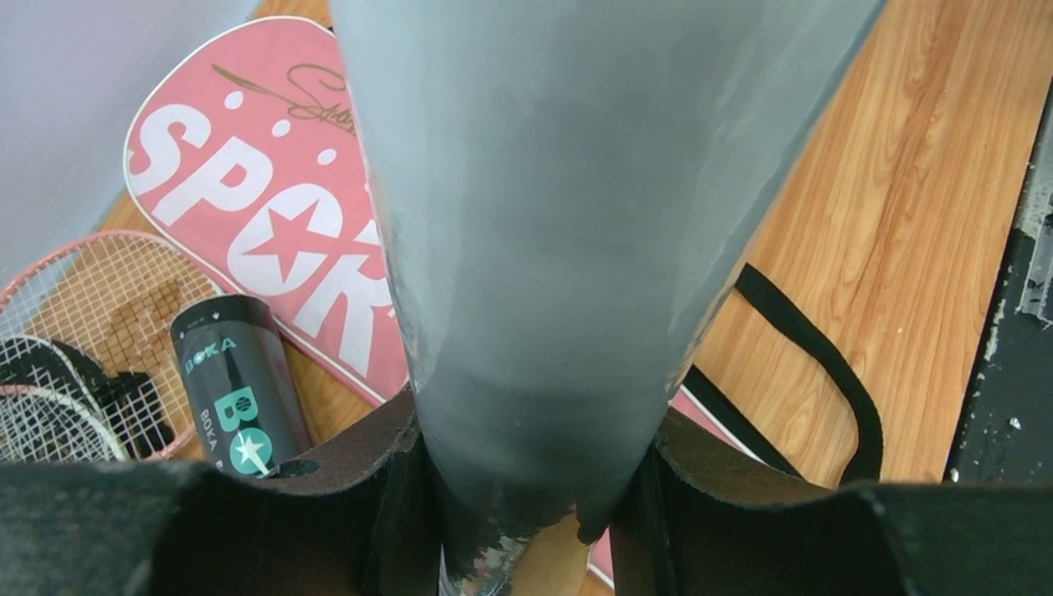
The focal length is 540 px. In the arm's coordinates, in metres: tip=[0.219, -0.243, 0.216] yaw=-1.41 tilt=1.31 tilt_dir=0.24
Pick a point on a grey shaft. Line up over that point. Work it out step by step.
Grey shaft: pixel (586, 127)
Going straight down, the gripper lands at: (618, 458)
Gap right in the image ≈ 0.033 m (measured in the arm's xy plane; from this camera angle, the point appears left of the landing spot)
Gap up in the image ≈ -0.009 m (measured in the arm's xy plane; from this camera angle, the point appears above the landing spot)
Image right, in the arm's axes = (cos(yaw), sin(yaw)) = (cos(-1.41), sin(-1.41)) = (0.160, -0.987)
Image up, in the arm's axes = (-sin(yaw), cos(yaw)) = (0.987, 0.160)
Move = gap right × image right + gap up × image up = 0.033 × (0.160, -0.987) + (-0.009) × (0.987, 0.160) = (-0.004, -0.034) m
New position = tip + move = (0.219, -0.243) + (-0.004, -0.034) = (0.215, -0.277) m
Distance to move = √((-0.004)² + (-0.034)²) = 0.034 m
Lined up before the move (within 0.02 m)? 0.034 ≥ 0.02, so no
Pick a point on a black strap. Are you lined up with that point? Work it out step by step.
Black strap: pixel (755, 286)
Going straight down, the gripper lands at: (618, 458)
Gap right in the image ≈ 0.094 m
Gap up in the image ≈ 0.105 m
Image right, in the arm's axes = (cos(yaw), sin(yaw)) = (cos(-1.41), sin(-1.41)) = (0.160, -0.987)
Image up, in the arm's axes = (-sin(yaw), cos(yaw)) = (0.987, 0.160)
Move = gap right × image right + gap up × image up = 0.094 × (0.160, -0.987) + 0.105 × (0.987, 0.160) = (0.119, -0.076) m
New position = tip + move = (0.219, -0.243) + (0.119, -0.076) = (0.338, -0.319) m
Distance to move = √(0.119² + (-0.076)²) = 0.141 m
Lined up (within 0.02 m)? 0.141 ≥ 0.02, so no
